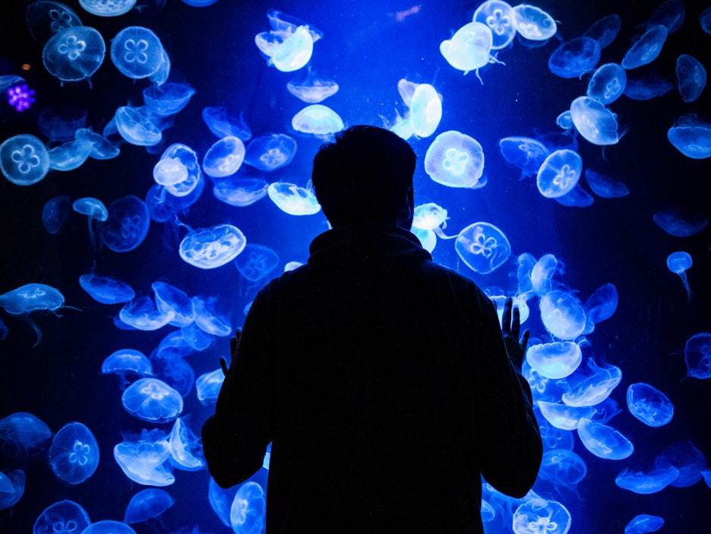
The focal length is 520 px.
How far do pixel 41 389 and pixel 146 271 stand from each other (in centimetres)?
108

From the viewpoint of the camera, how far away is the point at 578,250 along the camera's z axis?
3.77 m

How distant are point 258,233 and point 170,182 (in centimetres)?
70

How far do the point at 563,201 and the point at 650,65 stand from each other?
116 cm

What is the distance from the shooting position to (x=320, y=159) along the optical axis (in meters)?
1.60

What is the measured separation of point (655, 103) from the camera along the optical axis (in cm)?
378

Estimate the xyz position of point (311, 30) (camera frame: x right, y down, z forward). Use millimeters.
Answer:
(-306, -1657, 3656)

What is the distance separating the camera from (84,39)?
3.57 m

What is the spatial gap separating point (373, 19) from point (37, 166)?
2.55 meters

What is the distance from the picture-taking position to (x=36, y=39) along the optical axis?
3.58 metres

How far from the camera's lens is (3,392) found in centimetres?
361

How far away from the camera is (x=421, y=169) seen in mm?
3698

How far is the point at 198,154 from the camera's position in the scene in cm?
371

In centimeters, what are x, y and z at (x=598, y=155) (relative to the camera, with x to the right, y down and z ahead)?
(175, -80, 376)

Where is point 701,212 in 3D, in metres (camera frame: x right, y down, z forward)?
(2.49, -0.39, 3.76)

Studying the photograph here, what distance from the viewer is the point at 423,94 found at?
11.8ft

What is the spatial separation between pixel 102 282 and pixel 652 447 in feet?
13.3

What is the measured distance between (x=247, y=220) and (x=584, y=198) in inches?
95.9
